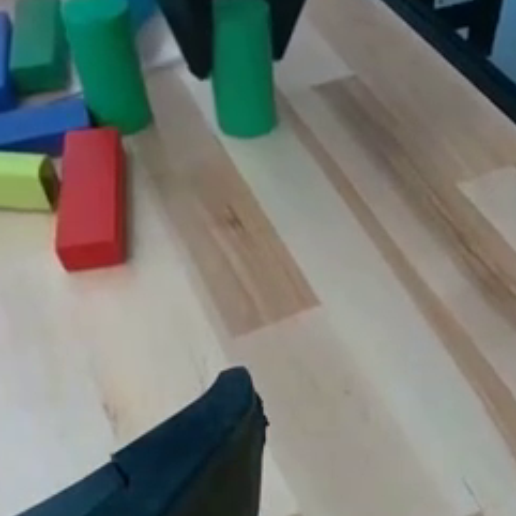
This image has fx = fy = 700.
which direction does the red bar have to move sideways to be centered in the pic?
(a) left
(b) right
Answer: b
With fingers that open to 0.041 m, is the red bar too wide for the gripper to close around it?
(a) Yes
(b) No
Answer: b
